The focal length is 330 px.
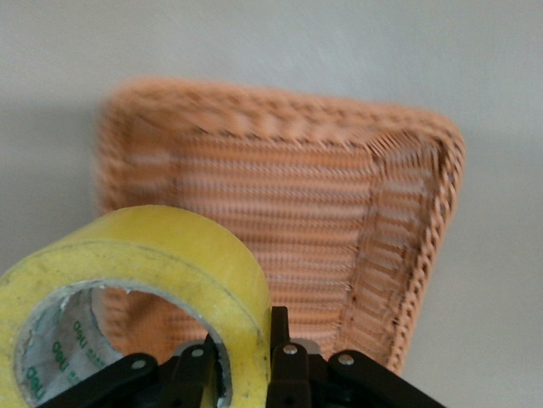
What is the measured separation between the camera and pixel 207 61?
0.242 m

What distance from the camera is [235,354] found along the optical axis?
120 mm

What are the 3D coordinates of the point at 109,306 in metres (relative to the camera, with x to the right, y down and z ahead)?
(-0.117, 0.072, 0.232)

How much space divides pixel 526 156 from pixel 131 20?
1.154ft

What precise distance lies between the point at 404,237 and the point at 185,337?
217 millimetres

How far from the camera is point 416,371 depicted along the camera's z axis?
1.200 feet

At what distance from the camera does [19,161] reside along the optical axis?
0.245 metres

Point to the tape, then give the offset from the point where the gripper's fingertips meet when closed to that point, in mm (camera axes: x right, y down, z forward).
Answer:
(136,285), offset (-36, -33, -52)

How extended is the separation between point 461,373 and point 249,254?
0.363 m

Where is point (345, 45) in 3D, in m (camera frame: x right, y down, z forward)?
(0.056, -0.123, 0.251)

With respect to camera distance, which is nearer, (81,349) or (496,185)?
(81,349)

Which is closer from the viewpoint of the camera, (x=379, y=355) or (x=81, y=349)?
(x=81, y=349)

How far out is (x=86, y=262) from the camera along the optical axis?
0.357 ft

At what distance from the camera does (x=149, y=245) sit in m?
0.111

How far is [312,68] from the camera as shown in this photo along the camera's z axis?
253 mm

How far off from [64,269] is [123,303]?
5.64 inches

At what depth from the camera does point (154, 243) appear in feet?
0.370

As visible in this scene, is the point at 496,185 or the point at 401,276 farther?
the point at 496,185
